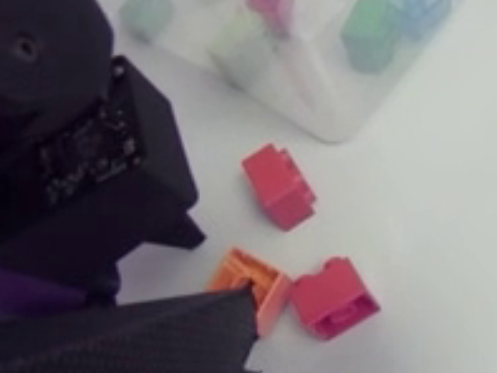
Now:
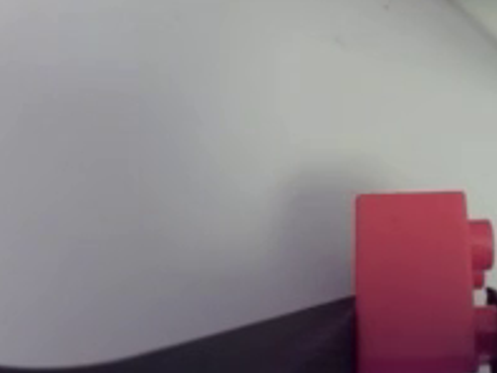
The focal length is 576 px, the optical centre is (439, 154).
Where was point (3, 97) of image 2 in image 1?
hidden
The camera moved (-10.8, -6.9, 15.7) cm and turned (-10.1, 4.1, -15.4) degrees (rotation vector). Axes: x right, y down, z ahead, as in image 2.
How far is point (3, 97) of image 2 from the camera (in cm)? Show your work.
Match in image 1: hidden, so can't triangulate
Depth by eye ≈ 13.9 cm
